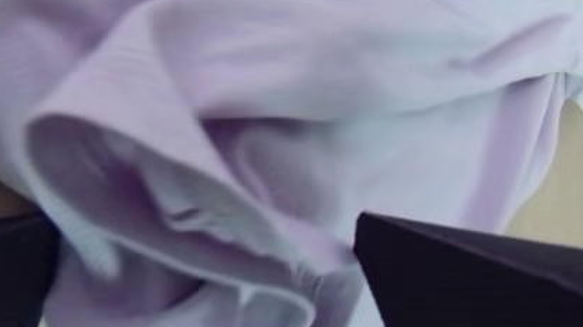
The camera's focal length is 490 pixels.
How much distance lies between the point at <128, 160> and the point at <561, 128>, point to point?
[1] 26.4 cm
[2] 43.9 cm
2

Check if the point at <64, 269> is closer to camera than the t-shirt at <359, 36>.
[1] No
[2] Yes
2

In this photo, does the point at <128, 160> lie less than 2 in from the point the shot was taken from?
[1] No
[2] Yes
1

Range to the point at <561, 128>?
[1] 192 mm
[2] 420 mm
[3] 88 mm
2

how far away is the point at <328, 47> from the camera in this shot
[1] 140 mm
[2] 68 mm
1

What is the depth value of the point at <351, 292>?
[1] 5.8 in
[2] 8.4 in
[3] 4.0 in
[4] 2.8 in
1

